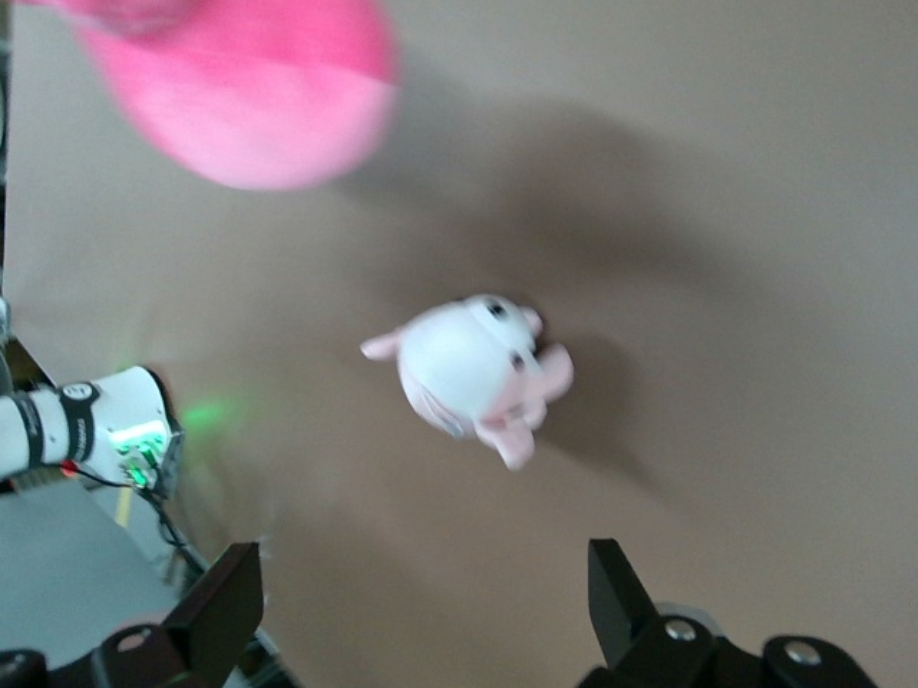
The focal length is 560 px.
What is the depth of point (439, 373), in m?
0.417
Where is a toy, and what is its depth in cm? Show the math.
Location: (474, 373)
Opposite edges: (432, 425), (504, 299)
Span in pixels = √((504 - 432)² + (425 - 299)²) = 145 px
Physical span ≈ 11.3 cm
Distance = focal length × physical span / span in pixels = 560 × 11.3 / 145 = 43.6 cm
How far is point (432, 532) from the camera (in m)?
0.649
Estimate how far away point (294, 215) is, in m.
0.713
